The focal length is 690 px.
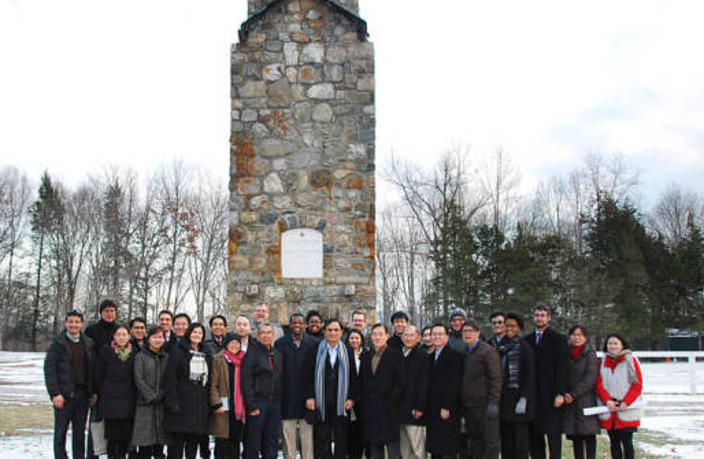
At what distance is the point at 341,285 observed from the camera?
29.3 feet

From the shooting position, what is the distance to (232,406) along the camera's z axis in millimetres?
6640

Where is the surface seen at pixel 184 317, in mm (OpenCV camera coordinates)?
(-1732, 904, 7031)

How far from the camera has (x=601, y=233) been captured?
3488 cm

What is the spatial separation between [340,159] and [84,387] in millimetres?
4274

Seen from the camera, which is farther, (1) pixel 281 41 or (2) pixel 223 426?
(1) pixel 281 41

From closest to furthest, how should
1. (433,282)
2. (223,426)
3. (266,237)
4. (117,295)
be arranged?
(223,426), (266,237), (433,282), (117,295)

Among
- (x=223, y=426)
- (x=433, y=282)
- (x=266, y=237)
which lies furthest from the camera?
(x=433, y=282)

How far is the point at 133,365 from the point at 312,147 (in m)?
3.85

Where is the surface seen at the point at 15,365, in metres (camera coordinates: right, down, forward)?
(-11.30, 4.56, 22.61)

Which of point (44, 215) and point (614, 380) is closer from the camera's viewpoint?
point (614, 380)

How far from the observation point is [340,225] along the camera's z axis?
29.6 ft

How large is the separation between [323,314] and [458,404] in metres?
2.60

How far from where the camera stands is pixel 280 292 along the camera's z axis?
8887mm

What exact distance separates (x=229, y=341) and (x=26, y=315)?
135 ft

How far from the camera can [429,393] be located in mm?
6799

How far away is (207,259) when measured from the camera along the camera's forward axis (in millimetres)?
39608

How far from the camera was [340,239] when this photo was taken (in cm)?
901

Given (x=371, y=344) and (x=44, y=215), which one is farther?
(x=44, y=215)

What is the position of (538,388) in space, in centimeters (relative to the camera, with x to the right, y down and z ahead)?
(182, 155, 690)

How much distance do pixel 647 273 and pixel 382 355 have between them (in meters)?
30.8

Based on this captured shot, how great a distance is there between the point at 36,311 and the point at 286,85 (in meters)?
37.8

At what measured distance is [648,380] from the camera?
59.6 ft
